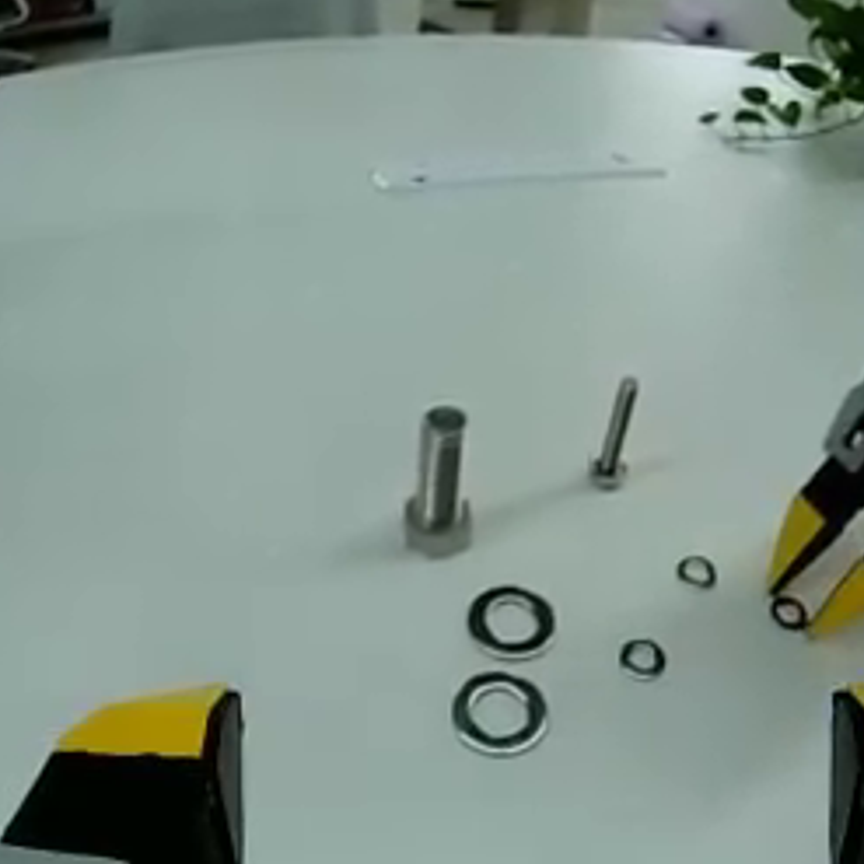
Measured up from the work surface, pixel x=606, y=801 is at 0 mm.
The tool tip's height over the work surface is 149 mm.
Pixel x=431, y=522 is 17 mm above the work surface.
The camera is 265 mm above the work surface.
